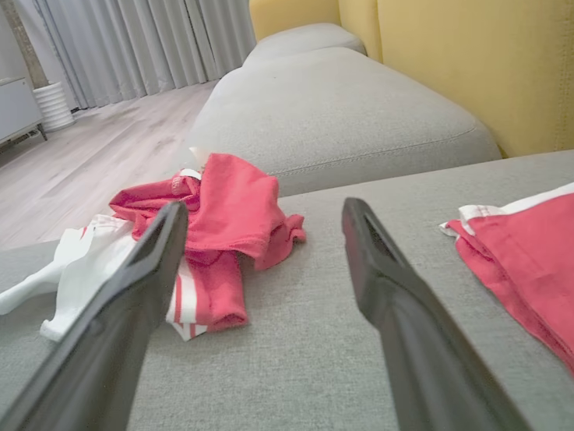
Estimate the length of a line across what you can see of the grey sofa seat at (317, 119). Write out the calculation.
True size ≈ 49.6 cm
Edges: (184, 143), (444, 98)
Size in pixels = √((444 - 184)² + (143 - 98)²) = 264 px
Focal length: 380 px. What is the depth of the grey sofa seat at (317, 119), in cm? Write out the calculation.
Depth = focal length × true size / size in pixels = 380 × 49.6 / 264 = 71.4 cm
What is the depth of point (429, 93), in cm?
72.3
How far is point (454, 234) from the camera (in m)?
0.287
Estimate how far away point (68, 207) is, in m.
1.575
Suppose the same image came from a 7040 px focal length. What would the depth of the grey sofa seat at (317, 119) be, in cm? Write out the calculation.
Depth = focal length × true size / size in pixels = 7040 × 49.6 / 264 = 1322.7 cm
